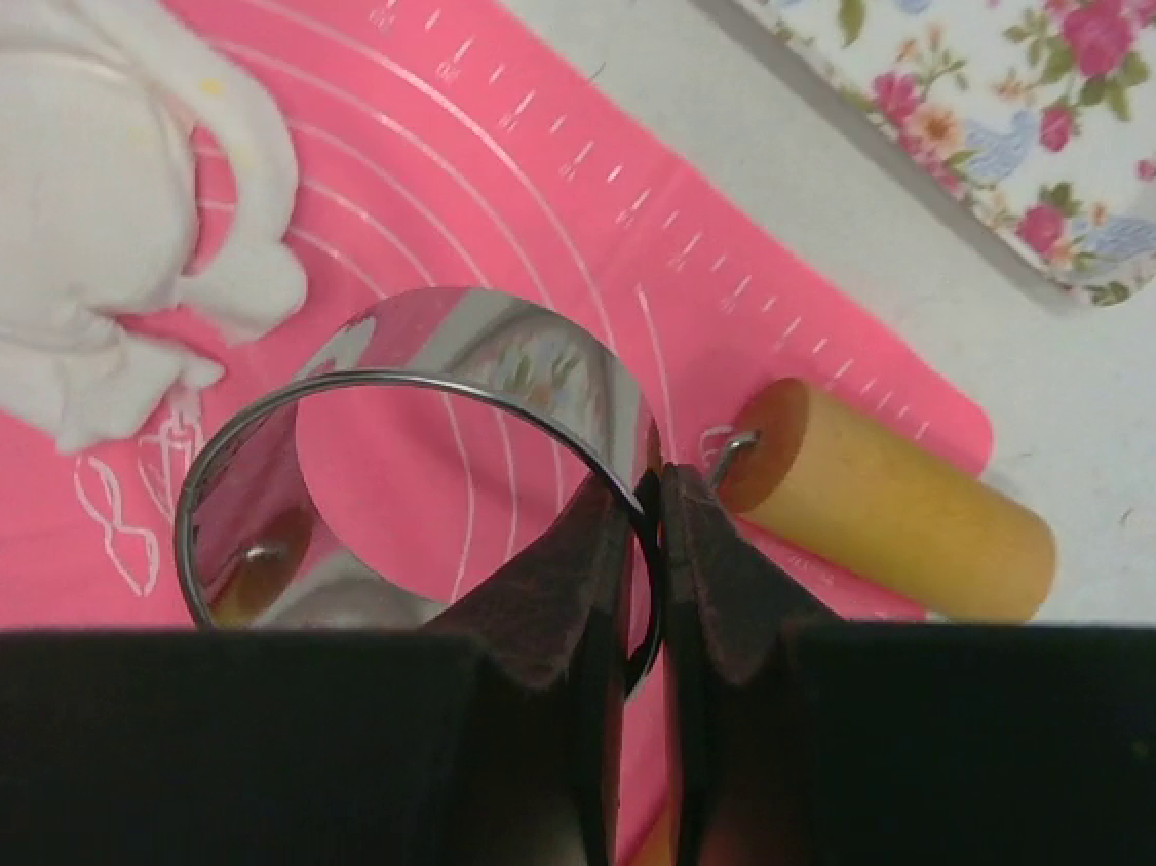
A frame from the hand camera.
<question>For my lab report, what is the width of the wooden rolling pin @ x=888, y=503 in centimetres? Reply in plain English.</question>
<answer>Width-wise, the wooden rolling pin @ x=888, y=503 comes in at 3.8 cm.</answer>
<question>How far is the wooden rolling pin @ x=888, y=503 from me, looking through this camera in centimetres? Reply in plain English.</question>
<answer>The distance between the lens and the wooden rolling pin @ x=888, y=503 is 22.8 cm.</answer>
<question>Report the longest visible dimension of the wooden rolling pin @ x=888, y=503. (Unit: centimetres) Reply in plain English.</question>
<answer>The real-world length of the wooden rolling pin @ x=888, y=503 comes to approximately 10.1 cm.</answer>
